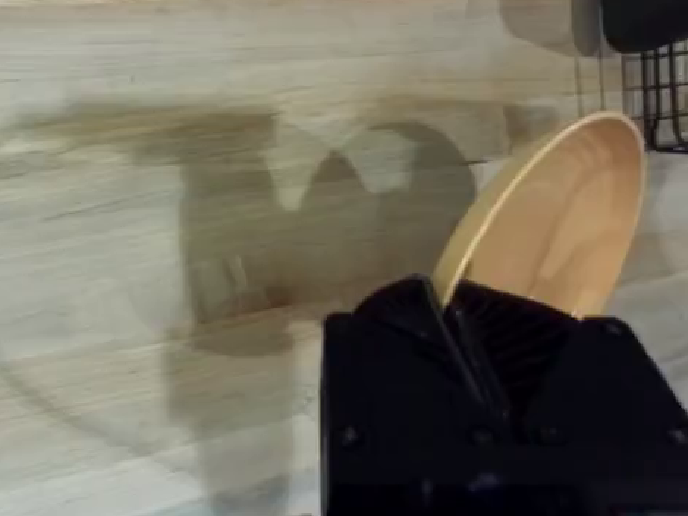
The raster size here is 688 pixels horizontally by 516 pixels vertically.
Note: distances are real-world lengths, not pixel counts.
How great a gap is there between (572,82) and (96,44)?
0.393 m

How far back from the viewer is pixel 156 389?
388 mm

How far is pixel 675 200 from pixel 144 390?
0.520 m

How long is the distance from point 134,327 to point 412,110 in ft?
0.899

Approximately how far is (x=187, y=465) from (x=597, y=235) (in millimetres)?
328

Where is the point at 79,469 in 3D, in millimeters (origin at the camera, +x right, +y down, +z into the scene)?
(-191, 154, 375)

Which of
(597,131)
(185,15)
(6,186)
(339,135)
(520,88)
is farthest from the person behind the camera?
(520,88)

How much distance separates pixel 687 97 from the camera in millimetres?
532

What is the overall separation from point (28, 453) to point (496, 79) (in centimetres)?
46.3

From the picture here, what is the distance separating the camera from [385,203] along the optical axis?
17.17 inches

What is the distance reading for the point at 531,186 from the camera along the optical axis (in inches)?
8.25

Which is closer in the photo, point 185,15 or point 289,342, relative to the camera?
point 185,15

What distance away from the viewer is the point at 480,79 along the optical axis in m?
0.455

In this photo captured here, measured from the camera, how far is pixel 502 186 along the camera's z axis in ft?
0.625

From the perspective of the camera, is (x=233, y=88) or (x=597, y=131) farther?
(x=233, y=88)

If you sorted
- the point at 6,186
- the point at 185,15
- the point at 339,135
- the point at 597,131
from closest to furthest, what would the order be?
the point at 597,131 → the point at 6,186 → the point at 185,15 → the point at 339,135

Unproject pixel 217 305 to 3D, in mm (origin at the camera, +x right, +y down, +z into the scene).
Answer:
(-95, 36, 398)

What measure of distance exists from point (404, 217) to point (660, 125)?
0.279m

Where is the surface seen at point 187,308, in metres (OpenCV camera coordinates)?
(-0.117, 0.038, 0.390)

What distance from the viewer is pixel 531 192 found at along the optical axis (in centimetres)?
21.1

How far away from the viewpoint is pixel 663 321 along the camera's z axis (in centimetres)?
55.8

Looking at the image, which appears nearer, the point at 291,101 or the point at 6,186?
the point at 6,186

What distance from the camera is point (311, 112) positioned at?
1.336 feet
